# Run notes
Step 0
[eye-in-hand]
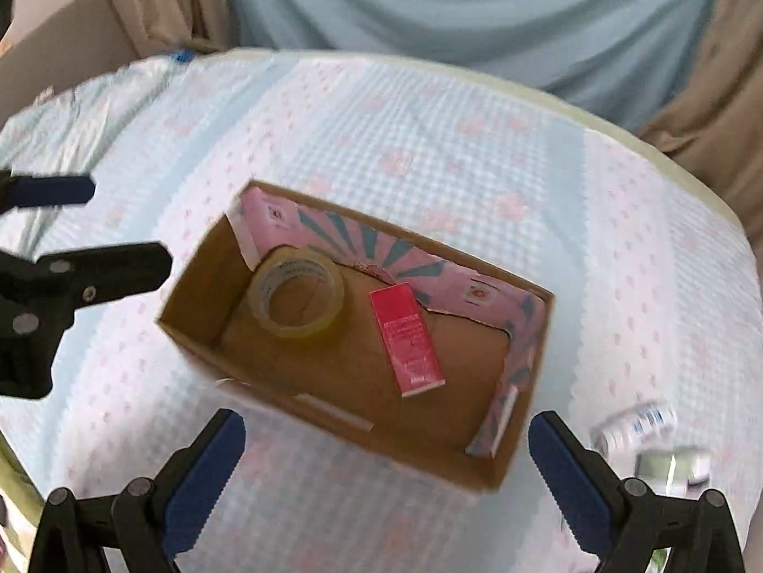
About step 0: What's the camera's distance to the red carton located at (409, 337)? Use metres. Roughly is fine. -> 0.29 meters
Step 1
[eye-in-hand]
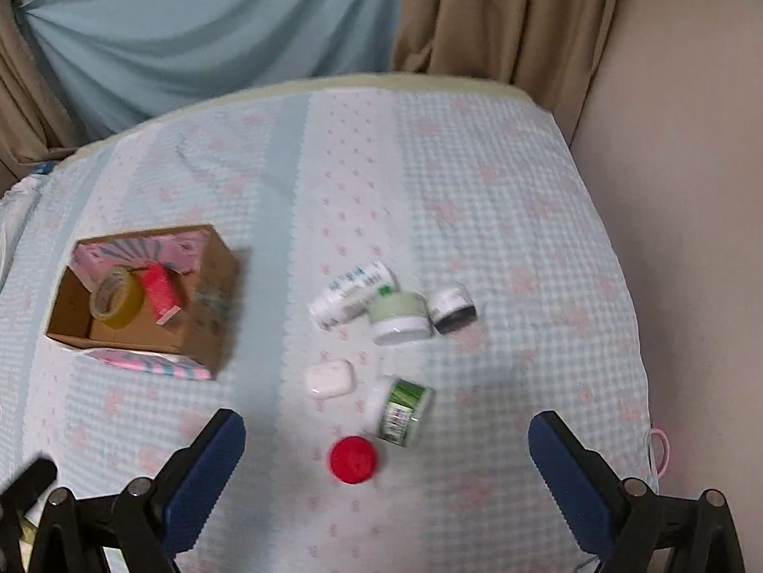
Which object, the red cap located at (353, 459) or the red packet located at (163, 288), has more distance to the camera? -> the red packet
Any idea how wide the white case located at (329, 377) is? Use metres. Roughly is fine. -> 0.06 meters
